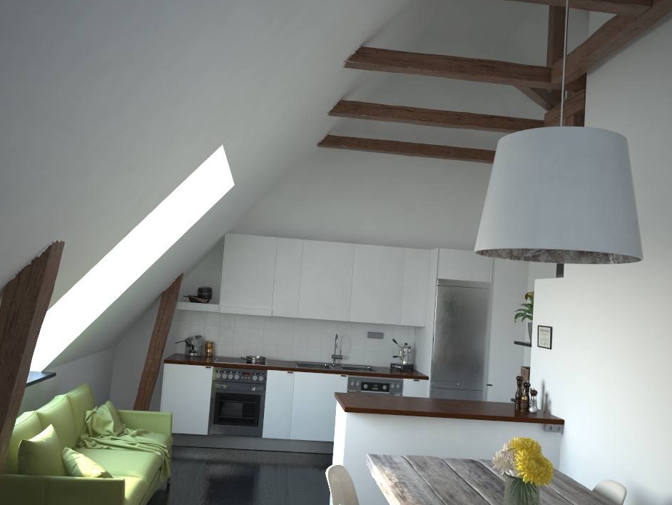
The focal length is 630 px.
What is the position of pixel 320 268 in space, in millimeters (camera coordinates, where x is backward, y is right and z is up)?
(-7320, -178, -182)

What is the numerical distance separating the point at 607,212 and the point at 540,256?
658mm

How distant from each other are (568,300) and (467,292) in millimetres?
2268

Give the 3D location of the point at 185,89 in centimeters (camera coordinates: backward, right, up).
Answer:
(-262, -62, 67)

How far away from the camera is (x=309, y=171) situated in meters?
7.85

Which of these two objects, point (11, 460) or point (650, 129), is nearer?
point (11, 460)

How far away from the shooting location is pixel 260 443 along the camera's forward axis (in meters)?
6.89

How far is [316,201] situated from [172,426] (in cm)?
310

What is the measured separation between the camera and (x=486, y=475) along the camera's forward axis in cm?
353

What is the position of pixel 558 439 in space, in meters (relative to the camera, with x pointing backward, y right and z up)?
(-4.85, 1.70, -1.43)

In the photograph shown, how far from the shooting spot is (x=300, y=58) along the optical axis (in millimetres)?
3716

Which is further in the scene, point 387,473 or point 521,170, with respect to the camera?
point 387,473

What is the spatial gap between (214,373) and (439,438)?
295 centimetres

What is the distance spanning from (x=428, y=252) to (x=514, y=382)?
1.76m

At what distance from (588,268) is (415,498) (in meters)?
2.43

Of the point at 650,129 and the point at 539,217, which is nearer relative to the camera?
the point at 539,217

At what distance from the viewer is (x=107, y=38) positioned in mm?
1800

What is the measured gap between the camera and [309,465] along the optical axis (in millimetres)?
6425

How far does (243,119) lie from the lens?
378cm

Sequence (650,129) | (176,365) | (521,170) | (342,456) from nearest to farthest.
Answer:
(521,170) < (650,129) < (342,456) < (176,365)

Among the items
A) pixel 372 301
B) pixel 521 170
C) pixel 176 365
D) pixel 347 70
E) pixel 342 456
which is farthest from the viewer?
pixel 372 301

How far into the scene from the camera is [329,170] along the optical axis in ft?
25.8

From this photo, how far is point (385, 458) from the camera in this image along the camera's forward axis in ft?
12.3
